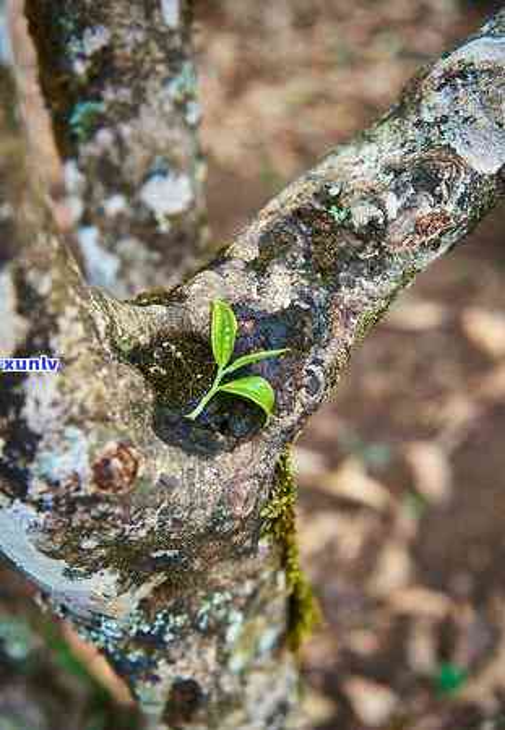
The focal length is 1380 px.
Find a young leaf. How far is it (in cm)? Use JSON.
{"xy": [223, 331], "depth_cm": 51.8}
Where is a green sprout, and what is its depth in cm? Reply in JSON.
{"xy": [224, 364], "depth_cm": 51.9}
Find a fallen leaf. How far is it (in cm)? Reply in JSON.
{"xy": [416, 315], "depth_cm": 117.5}
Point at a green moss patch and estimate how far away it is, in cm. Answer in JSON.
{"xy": [289, 553], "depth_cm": 61.7}
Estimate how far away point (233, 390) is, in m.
0.513
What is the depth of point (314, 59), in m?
1.521
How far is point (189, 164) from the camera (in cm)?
71.2
